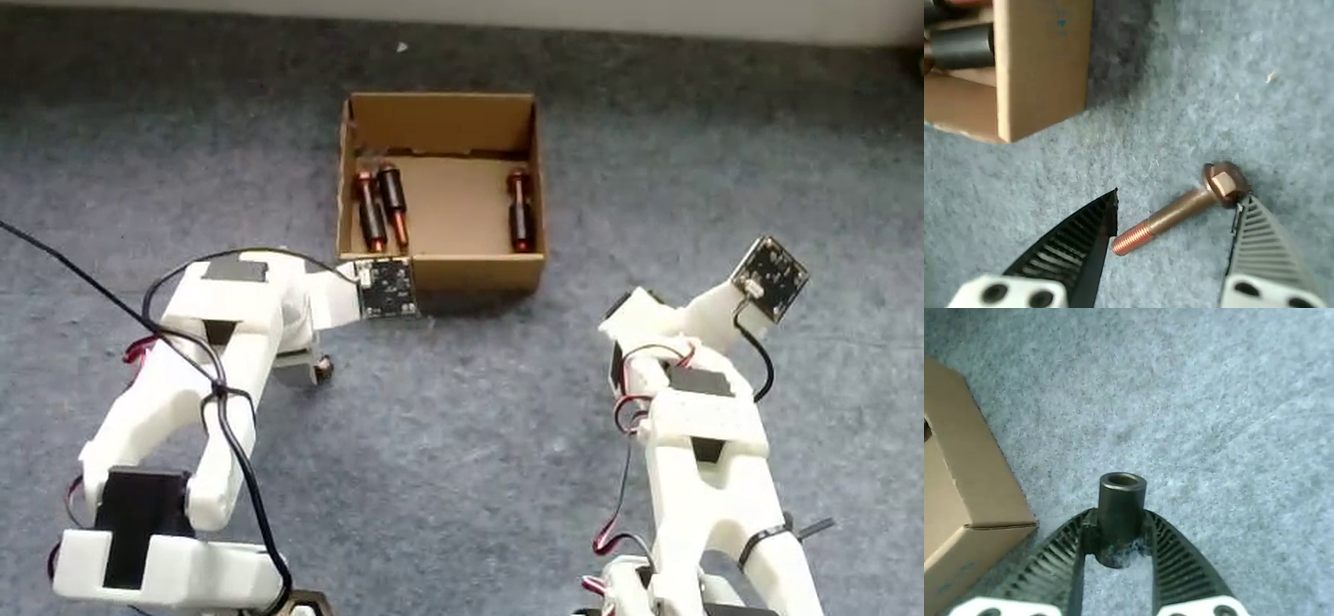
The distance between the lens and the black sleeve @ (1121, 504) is 11 centimetres.
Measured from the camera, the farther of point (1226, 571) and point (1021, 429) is point (1021, 429).
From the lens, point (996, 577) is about 19 centimetres away.
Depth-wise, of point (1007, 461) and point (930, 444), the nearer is point (1007, 461).
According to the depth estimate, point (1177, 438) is 16 centimetres from the camera.
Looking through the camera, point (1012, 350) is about 22 centimetres away.
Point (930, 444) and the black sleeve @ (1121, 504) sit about 21 centimetres from each other.
